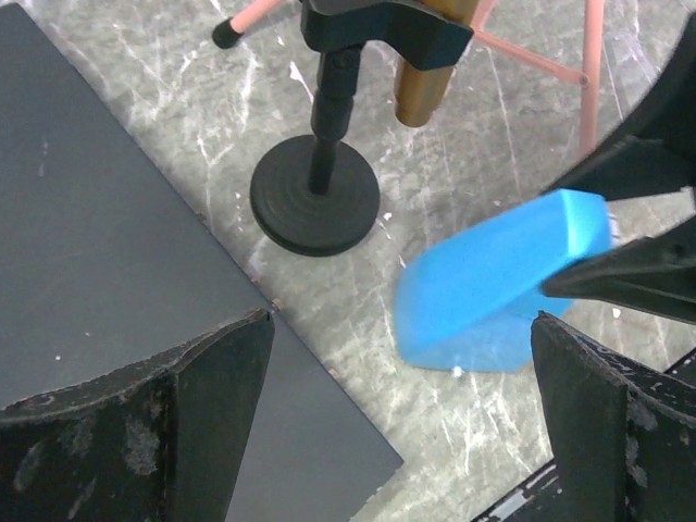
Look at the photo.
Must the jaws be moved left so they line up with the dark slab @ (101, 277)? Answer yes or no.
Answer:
Yes.
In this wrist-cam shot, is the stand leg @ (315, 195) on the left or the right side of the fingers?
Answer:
left
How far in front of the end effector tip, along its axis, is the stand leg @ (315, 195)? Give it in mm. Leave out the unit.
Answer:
209
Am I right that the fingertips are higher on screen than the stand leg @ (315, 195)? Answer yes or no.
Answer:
No.
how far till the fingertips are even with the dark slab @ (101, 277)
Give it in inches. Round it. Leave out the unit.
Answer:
4
